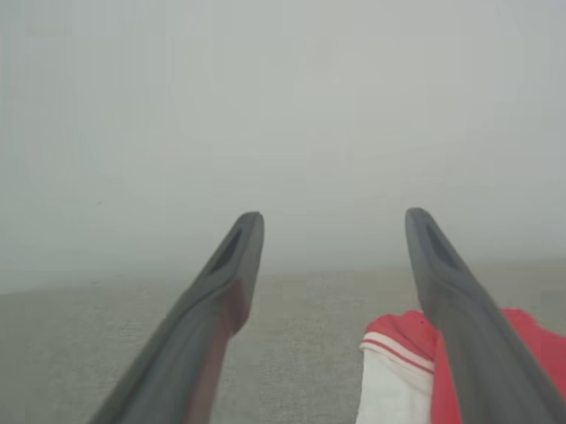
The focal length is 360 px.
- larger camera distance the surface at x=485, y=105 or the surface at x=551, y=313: the surface at x=485, y=105
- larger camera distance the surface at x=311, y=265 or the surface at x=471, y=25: the surface at x=311, y=265
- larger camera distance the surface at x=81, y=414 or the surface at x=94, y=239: the surface at x=94, y=239
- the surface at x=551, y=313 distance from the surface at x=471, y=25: 40.7 cm
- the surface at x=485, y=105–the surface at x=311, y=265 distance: 38.7 cm
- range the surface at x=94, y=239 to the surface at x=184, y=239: 12.6 cm
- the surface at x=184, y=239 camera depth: 59.1 cm
